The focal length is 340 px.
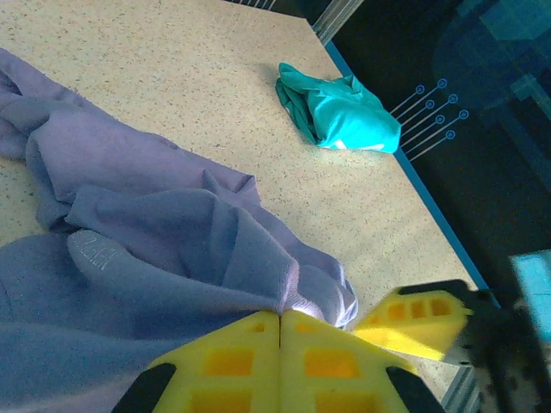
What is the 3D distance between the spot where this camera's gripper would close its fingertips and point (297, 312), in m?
0.010

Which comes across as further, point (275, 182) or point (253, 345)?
point (275, 182)

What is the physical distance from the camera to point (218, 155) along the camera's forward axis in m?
0.408

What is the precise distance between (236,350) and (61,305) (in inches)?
8.07

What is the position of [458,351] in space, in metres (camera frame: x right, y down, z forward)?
(0.107, 0.085, 0.194)

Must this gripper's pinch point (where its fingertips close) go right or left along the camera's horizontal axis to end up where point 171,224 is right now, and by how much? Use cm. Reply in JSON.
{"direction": "left", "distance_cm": 7.5}

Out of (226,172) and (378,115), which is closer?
(226,172)

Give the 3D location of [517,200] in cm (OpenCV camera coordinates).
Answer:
(43.5, -0.9, 59.5)

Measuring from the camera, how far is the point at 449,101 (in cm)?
63.6

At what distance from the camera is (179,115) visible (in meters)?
0.403

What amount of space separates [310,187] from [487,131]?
0.375 m

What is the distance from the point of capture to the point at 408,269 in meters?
0.520

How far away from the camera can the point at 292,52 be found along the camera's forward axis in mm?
630

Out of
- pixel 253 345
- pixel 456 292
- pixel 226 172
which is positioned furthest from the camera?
pixel 226 172

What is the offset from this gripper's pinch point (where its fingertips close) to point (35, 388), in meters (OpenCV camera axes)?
(-0.113, 0.051, 0.062)

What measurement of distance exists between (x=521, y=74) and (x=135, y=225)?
2.101ft

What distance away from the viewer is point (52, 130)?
9.95 inches

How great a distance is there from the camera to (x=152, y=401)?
53 millimetres

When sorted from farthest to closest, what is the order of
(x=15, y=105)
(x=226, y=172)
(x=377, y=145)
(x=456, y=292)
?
(x=377, y=145), (x=226, y=172), (x=15, y=105), (x=456, y=292)

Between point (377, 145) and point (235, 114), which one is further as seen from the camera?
point (377, 145)

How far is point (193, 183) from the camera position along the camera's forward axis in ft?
1.048

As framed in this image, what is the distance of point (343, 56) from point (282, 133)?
390mm

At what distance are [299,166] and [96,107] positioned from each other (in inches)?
10.47

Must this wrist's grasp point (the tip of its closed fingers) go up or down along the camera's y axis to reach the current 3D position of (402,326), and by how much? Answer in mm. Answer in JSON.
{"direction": "down", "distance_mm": 33}

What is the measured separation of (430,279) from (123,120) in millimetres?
499

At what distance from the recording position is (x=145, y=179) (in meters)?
0.295

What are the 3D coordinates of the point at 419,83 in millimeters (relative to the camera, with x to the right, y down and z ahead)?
(290, -245, 668)
